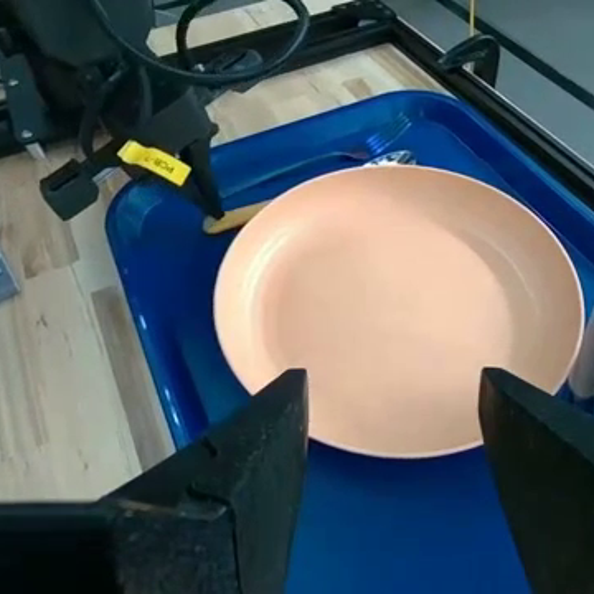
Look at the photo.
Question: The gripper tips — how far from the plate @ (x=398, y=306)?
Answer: roughly 28.5 cm

